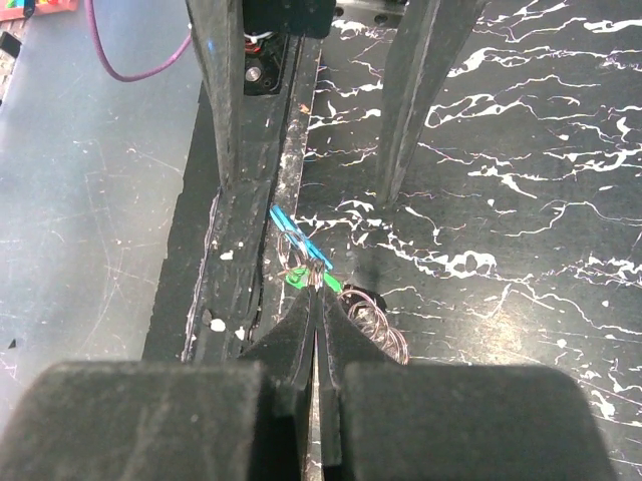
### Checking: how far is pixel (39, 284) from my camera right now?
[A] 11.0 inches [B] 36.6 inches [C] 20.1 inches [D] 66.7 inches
C

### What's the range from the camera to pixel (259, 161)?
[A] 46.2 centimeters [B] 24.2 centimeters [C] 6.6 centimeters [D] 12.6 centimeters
A

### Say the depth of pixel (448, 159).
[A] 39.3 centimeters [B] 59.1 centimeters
A

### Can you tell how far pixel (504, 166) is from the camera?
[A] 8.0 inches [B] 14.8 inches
B

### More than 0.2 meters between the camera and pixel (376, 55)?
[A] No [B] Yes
B

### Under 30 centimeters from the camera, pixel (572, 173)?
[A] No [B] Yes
A

